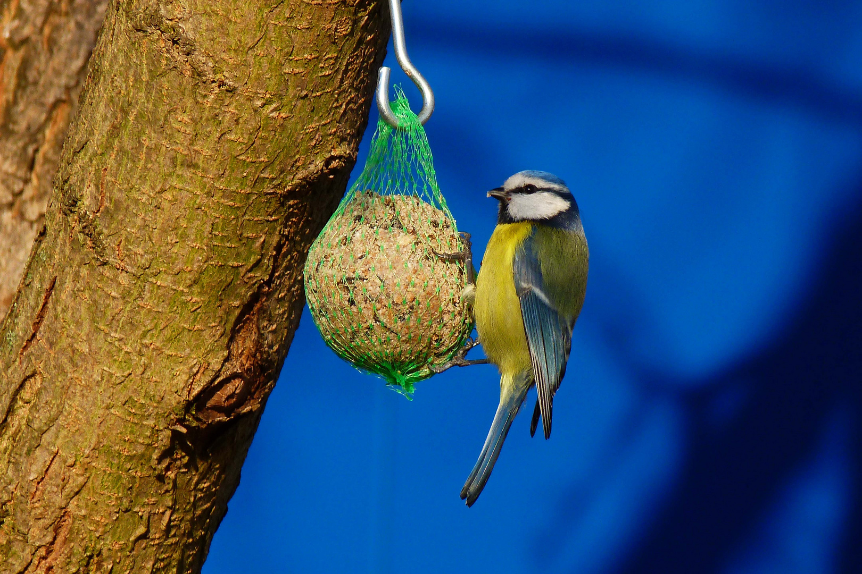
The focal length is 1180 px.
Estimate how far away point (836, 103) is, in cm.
57.0
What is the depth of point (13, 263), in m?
0.365
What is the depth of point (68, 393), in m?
0.328
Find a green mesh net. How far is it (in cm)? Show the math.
Location: (390, 262)
Edge pixels: (388, 383), (398, 92)
Size in pixels = sqrt((398 - 388)^2 + (383 - 92)^2) = 291 px
True size ≈ 9.5 cm
Depth = focal length * true size / size in pixels = 1180 * 9.5 / 291 = 38.5 cm
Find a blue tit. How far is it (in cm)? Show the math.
Location: (528, 302)
Edge pixels: (471, 504), (546, 173)
Size in pixels = sqrt((546 - 471)^2 + (504 - 173)^2) = 339 px
True size ≈ 12.4 cm
Depth = focal length * true size / size in pixels = 1180 * 12.4 / 339 = 43.2 cm
